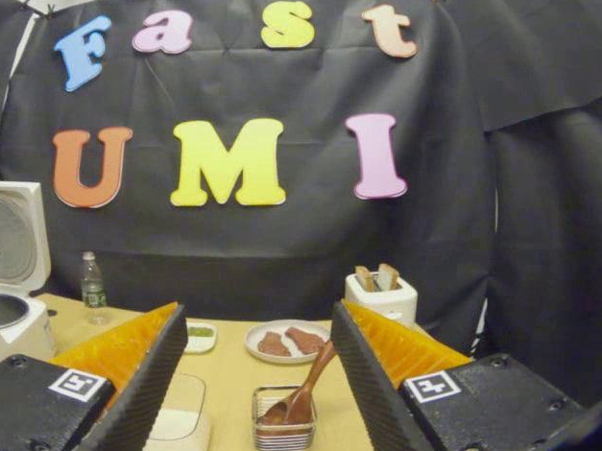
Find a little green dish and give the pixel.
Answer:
(200,333)

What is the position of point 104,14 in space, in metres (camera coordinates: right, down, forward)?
(-0.820, -1.003, 0.806)

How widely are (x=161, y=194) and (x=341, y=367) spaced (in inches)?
29.86

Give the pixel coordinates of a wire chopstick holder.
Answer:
[284, 432]

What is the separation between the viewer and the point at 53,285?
81.1cm

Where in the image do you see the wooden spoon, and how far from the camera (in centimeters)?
(307, 391), 36.1 centimeters

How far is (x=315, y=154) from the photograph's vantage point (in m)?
0.943

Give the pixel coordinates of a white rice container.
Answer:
(177, 432)

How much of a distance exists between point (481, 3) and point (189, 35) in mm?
1185

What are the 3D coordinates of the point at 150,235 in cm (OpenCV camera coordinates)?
(-47.1, 4.7, 88.9)

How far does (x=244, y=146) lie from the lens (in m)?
0.933

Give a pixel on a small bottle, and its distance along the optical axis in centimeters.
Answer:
[91,284], 64.5 centimeters

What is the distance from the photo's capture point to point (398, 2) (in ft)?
3.117

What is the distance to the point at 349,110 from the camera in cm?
94.9

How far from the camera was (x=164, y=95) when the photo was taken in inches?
34.84

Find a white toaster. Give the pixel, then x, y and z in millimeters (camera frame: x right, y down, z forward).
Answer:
(380,297), at (158, 164, 579)

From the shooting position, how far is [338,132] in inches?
37.27

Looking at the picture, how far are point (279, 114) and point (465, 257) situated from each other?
0.846m

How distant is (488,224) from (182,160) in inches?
42.49

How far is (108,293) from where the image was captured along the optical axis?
867mm
